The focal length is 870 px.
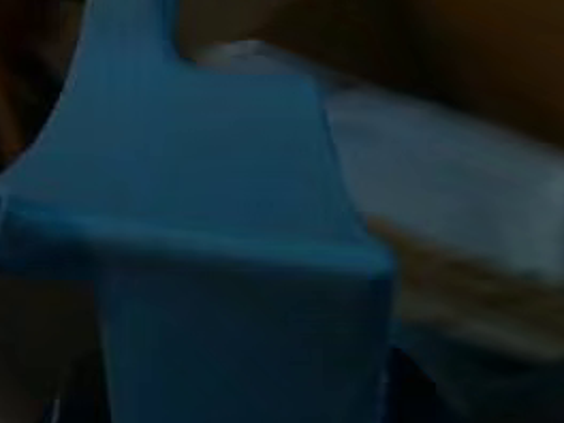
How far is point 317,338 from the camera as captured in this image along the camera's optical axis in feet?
0.23

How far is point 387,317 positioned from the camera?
7.3 cm

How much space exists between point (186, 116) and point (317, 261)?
24 mm

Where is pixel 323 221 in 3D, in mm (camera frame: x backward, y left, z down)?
(-73, -3, 1)

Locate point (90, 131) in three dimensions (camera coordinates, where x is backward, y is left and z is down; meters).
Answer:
(-0.081, 0.018, -0.008)

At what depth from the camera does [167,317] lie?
7.0 centimetres

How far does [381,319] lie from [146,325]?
0.02 m

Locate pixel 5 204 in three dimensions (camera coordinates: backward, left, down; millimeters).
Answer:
(-69, 23, -1)

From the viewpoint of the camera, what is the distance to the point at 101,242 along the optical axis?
0.07m

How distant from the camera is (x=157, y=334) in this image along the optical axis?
7.1 cm

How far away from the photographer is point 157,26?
0.09m

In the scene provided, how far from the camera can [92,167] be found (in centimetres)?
7.6

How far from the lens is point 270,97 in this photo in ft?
0.30

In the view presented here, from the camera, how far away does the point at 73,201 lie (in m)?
0.07
